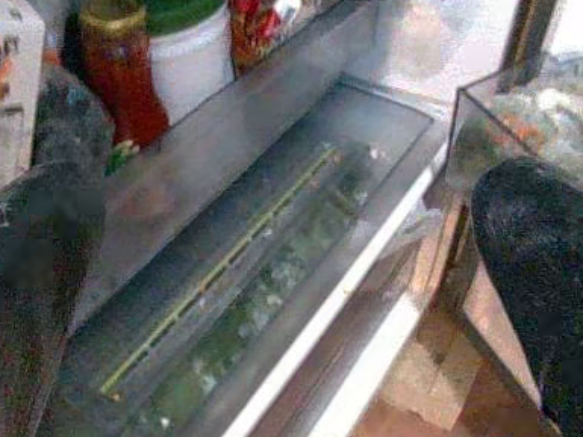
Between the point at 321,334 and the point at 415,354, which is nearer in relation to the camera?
the point at 321,334

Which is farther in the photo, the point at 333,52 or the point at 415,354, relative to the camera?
the point at 415,354

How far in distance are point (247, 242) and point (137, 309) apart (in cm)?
10.1

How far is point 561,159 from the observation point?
41.1cm

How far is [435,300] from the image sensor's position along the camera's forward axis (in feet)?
2.641

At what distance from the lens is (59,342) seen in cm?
8.6

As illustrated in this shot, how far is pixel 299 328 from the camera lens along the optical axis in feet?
1.462

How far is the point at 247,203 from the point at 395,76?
202 millimetres

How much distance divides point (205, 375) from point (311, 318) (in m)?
0.085

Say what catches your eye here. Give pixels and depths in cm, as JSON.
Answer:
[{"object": "crisper drawer", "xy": [262, 286], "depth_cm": 47.1}]

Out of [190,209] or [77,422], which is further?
[190,209]

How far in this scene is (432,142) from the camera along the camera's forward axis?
57.5 centimetres

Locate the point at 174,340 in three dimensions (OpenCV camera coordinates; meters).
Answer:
(-0.080, 0.083, 0.429)

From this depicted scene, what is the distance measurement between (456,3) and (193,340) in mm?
341

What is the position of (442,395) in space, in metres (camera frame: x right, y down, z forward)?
(0.181, 0.212, 0.785)

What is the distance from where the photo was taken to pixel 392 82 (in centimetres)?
60.0

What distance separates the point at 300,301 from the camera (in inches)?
18.21

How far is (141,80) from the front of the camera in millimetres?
363
